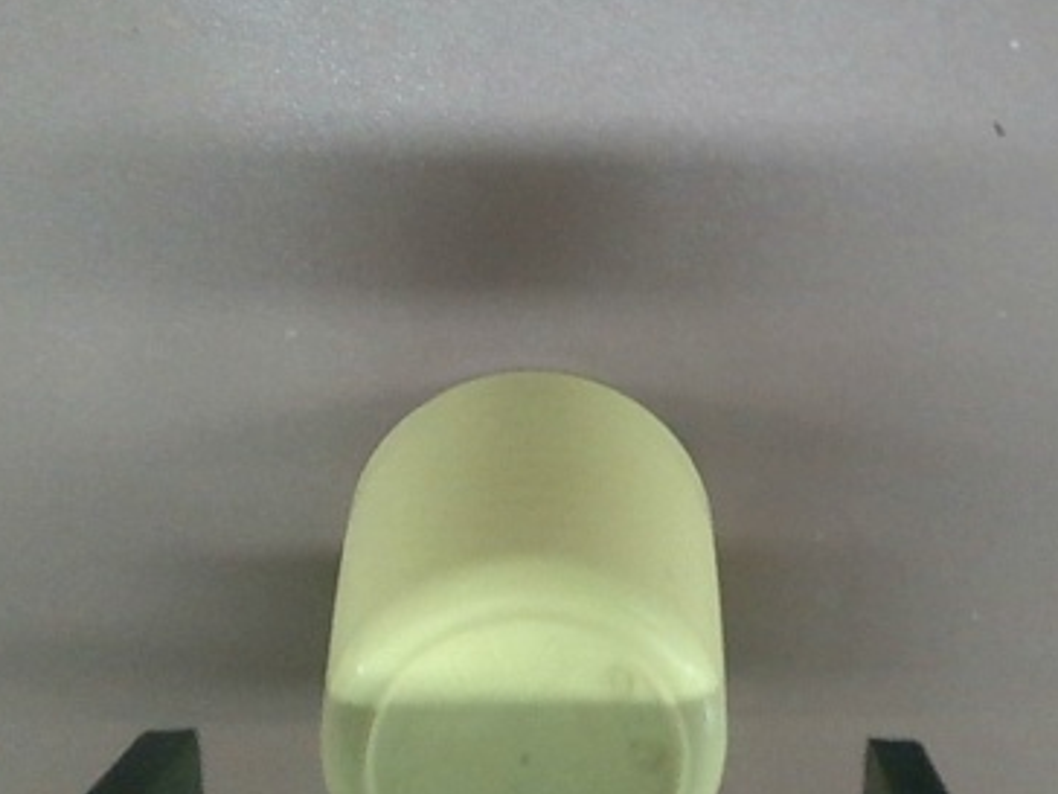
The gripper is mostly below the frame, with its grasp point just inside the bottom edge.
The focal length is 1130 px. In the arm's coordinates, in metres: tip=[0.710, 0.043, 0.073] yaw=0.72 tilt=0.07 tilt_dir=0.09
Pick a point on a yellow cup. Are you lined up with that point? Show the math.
Yellow cup: at (524, 743)
Spot straight below the gripper: (543, 766)
Gap right in the image ≈ -0.003 m
Gap up in the image ≈ 0.009 m
Image right, in the arm's axes = (cos(yaw), sin(yaw)) = (cos(0.72), sin(0.72)) = (0.752, 0.659)
Image up, in the arm's axes = (-sin(yaw), cos(yaw)) = (-0.659, 0.752)
Move = gap right * image right + gap up * image up = -0.003 * (0.752, 0.659) + 0.009 * (-0.659, 0.752) = (-0.008, 0.005) m
New position = tip + move = (0.710, 0.043) + (-0.008, 0.005) = (0.702, 0.048) m
Length of the move = sqrt((-0.008)^2 + 0.005^2) = 0.009 m
Lined up (within 0.02 m)? 0.009 < 0.02, so yes
